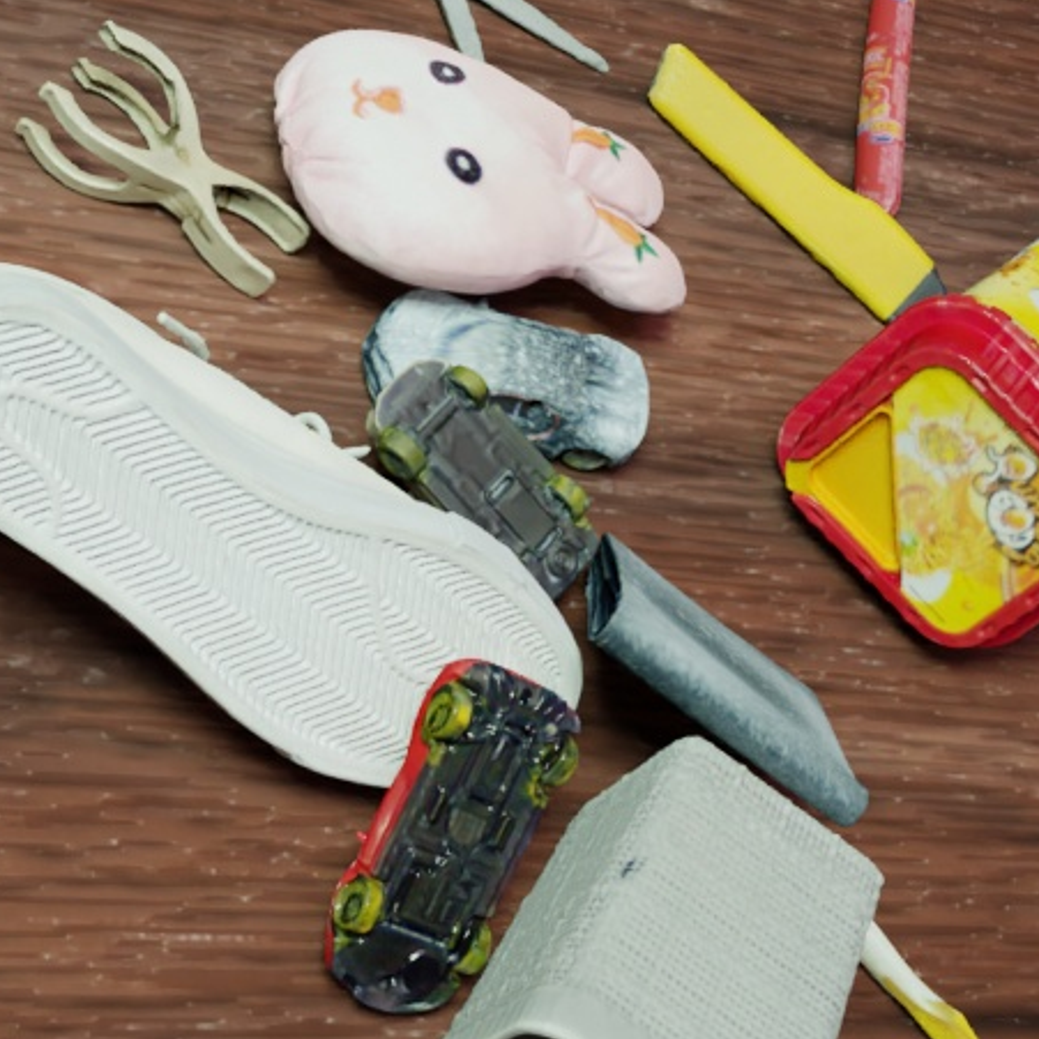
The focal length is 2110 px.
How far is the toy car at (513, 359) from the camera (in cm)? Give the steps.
Edges: (373, 323), (648, 424)
True size ~ 10.2 cm
Size in pixels = sqrt((648 - 373)**2 + (424 - 323)**2) = 293 px
Distance from the camera = focal length * true size / size in pixels = 2110 * 10.2 / 293 = 73.5 cm
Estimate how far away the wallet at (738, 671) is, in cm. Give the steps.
Edges: (586, 581), (868, 800)
True size ~ 11.5 cm
Size in pixels = sqrt((868 - 586)**2 + (800 - 581)**2) = 357 px
Distance from the camera = focal length * true size / size in pixels = 2110 * 11.5 / 357 = 68.0 cm
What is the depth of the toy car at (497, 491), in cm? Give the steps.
Edges: (379, 392), (598, 551)
True size ~ 9.0 cm
Size in pixels = sqrt((598 - 379)**2 + (551 - 392)**2) = 271 px
Distance from the camera = focal length * true size / size in pixels = 2110 * 9.0 / 271 = 70.1 cm
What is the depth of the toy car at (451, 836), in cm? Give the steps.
Edges: (523, 676), (373, 1010)
True size ~ 10.9 cm
Size in pixels = sqrt((523 - 373)**2 + (1010 - 676)**2) = 366 px
Distance from the camera = focal length * true size / size in pixels = 2110 * 10.9 / 366 = 62.8 cm
